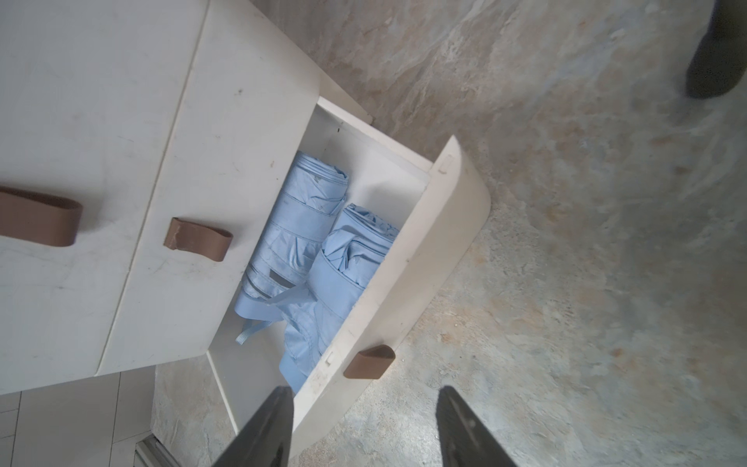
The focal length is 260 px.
[request] Should the end effector go left or right so it's aligned with the brown handle at column 193, row 237?
[reply] Left
[request] Identify whether the drawer at column 432, row 198 is left or right of the gripper in the image.
[reply] Right
[request] If the end effector travels 8 inches straight along where it's pointed, does it stop short of the brown handle at column 193, row 237? Yes or no?
[reply] No
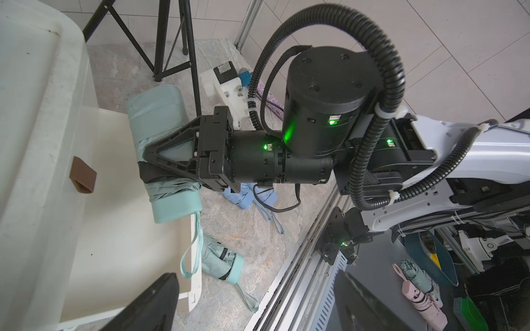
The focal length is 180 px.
[request] Should the end effector go left or right so it's aligned with the brown handle?
[reply] Left
[request] If the end effector travels 2 inches straight along where it's pointed, does it stop short of the brown handle? Yes or no?
[reply] Yes
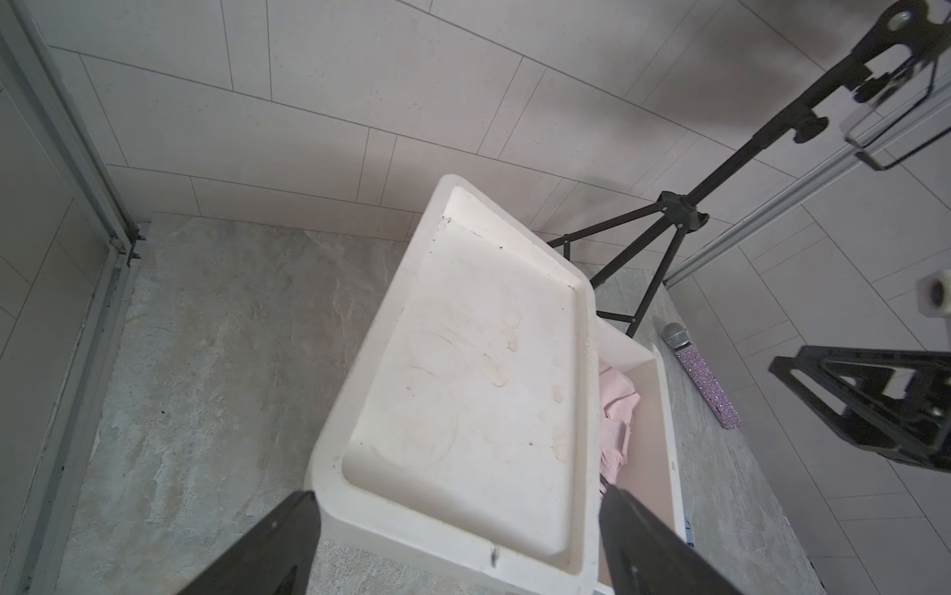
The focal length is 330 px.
[request] Should the end effector go left or right so it's aligned with the pink fabric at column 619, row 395?
[reply] Right
[request] If the end effector travels 21 inches straight along where it's pointed, does it stop short of the pink fabric? Yes or no?
[reply] No
